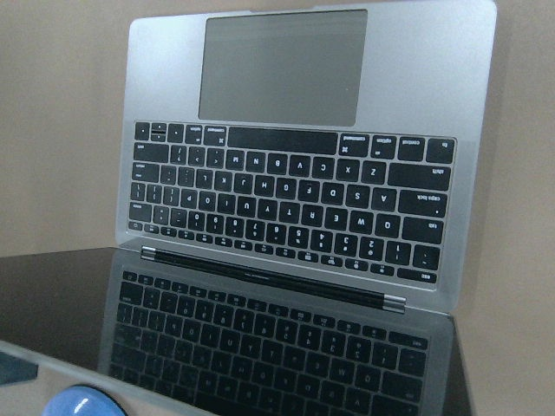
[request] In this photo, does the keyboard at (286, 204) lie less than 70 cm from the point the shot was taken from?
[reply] Yep
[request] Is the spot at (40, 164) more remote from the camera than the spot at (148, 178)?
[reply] Yep
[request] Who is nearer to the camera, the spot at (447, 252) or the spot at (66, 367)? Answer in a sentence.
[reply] The spot at (66, 367) is nearer the lens.
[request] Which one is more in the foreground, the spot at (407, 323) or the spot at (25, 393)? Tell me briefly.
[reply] The spot at (407, 323), it seems.
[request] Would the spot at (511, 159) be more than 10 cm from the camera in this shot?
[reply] Yep
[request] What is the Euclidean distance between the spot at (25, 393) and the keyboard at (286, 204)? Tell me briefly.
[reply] Around 39.3 cm.
